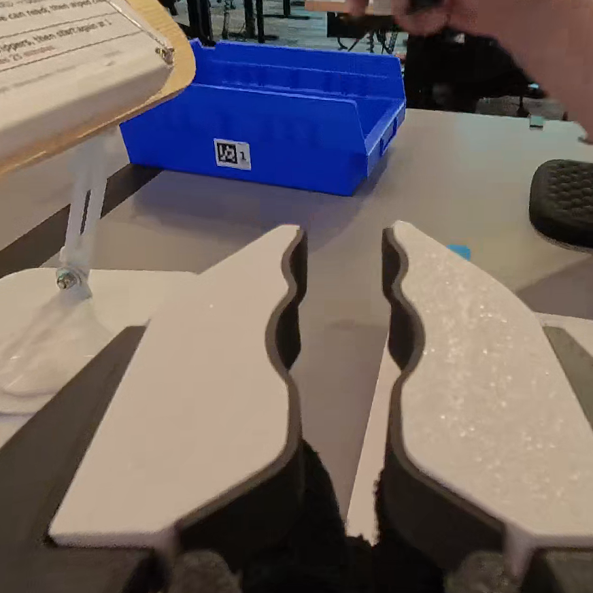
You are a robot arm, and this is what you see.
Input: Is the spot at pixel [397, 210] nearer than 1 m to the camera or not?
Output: yes
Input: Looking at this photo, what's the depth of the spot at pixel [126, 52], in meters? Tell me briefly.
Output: About 0.325 m from the camera.
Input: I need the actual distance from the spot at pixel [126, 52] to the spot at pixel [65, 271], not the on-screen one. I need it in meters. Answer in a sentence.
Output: My estimate is 0.163 m.
